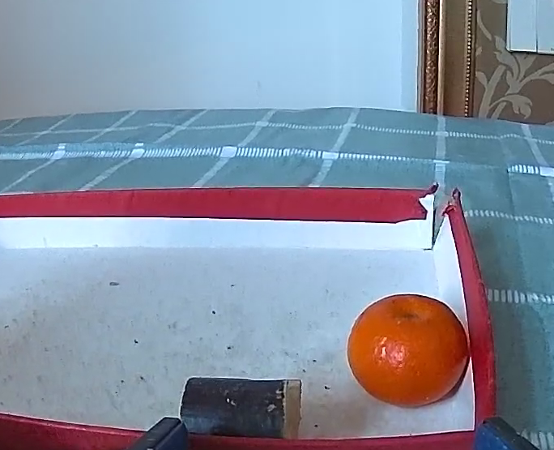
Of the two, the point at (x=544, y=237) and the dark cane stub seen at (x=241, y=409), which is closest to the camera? The dark cane stub seen at (x=241, y=409).
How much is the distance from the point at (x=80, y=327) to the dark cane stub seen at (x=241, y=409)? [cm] About 13.4 centimetres.
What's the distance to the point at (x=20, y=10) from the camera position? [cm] About 86.5 centimetres.
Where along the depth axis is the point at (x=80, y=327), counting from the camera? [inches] About 11.0 inches.
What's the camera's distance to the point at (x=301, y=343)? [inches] About 10.2 inches.
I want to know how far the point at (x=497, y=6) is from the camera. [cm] About 78.9 centimetres.
